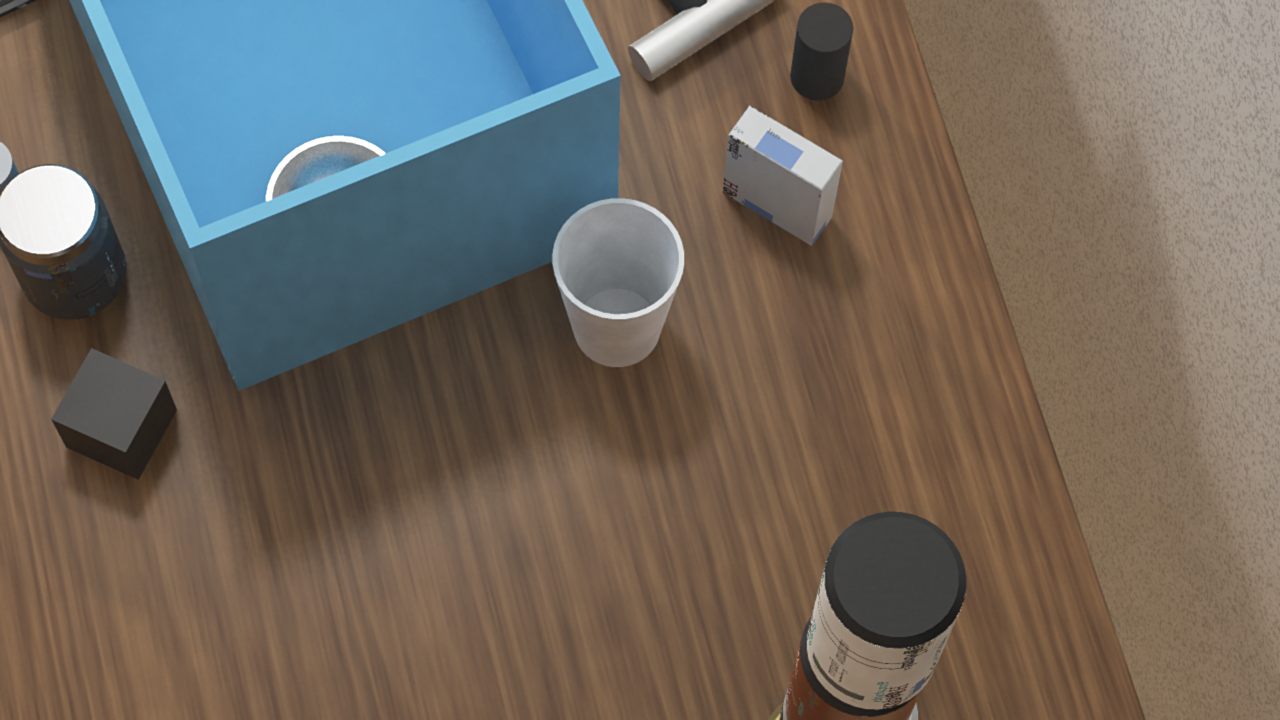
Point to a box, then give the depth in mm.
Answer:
[781,175], 1691 mm

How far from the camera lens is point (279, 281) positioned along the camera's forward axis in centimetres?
159.5

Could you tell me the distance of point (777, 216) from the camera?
1746 mm

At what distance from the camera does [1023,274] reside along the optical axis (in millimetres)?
2274

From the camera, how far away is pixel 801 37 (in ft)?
5.683

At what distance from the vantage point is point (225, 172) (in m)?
1.763

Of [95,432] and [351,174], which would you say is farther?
[95,432]

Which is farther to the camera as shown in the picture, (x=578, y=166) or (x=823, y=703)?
(x=578, y=166)

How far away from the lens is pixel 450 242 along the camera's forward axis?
165.2 cm

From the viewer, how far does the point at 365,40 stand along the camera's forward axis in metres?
1.799

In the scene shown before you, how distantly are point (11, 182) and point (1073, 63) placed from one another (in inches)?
30.67

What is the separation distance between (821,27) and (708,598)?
0.369 m

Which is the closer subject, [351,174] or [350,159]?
[351,174]

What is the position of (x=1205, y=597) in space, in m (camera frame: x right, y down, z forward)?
(0.408, 0.172, 1.980)

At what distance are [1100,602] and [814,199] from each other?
30.2cm

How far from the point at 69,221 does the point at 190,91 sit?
0.570 feet

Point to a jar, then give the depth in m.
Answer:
[60,242], 1.640 m

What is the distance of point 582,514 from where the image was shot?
168.5 centimetres

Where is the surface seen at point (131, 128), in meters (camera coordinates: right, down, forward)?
(-0.305, -0.139, 1.642)
